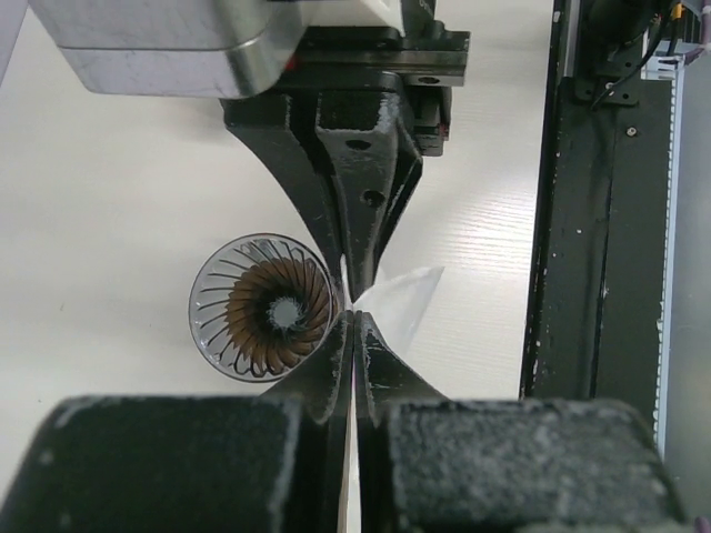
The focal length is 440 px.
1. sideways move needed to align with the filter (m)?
left by 0.083 m
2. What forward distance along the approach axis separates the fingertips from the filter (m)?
0.141 m
